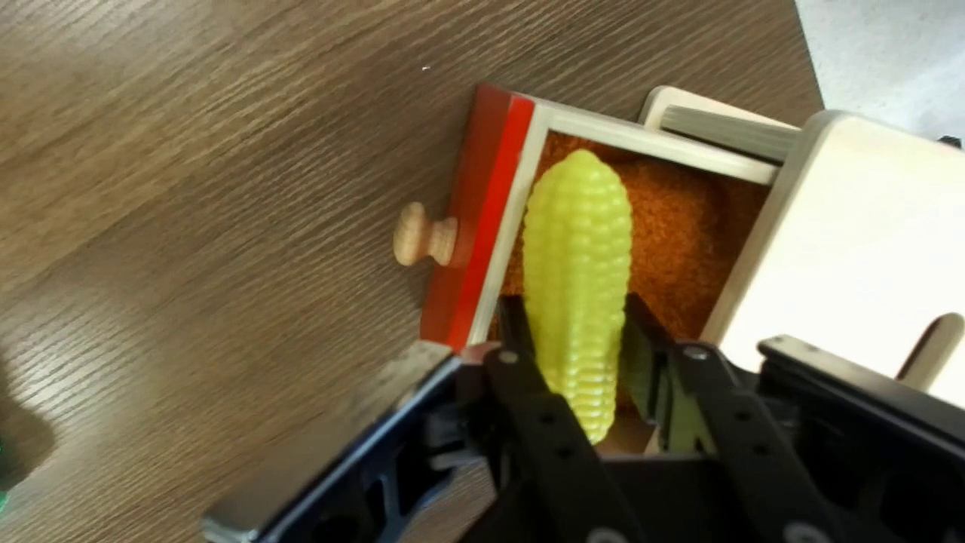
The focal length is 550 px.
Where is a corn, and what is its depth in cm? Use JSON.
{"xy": [577, 206], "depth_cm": 14.3}
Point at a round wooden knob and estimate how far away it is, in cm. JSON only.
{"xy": [424, 238], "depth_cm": 22.8}
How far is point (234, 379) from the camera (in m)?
0.265
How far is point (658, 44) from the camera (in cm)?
23.3
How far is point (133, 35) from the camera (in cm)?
20.3
